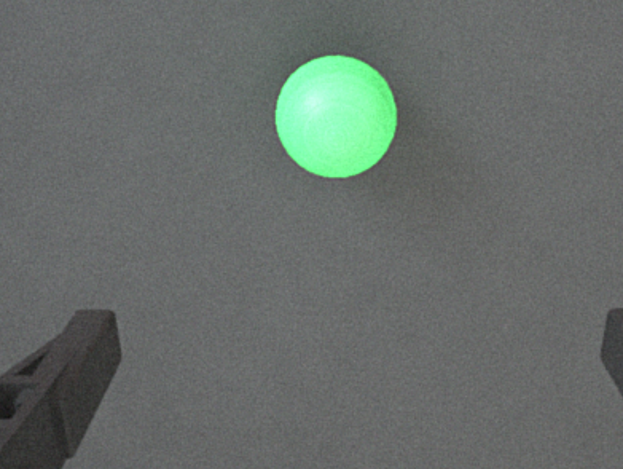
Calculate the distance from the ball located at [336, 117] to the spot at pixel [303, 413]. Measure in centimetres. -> 17.2 centimetres
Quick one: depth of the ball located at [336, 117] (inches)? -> 8.7 inches
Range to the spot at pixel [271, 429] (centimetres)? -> 34.3 centimetres
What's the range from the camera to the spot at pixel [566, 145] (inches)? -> 10.6 inches
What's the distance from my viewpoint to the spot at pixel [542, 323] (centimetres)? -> 31.0 centimetres
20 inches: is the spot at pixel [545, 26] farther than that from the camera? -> no
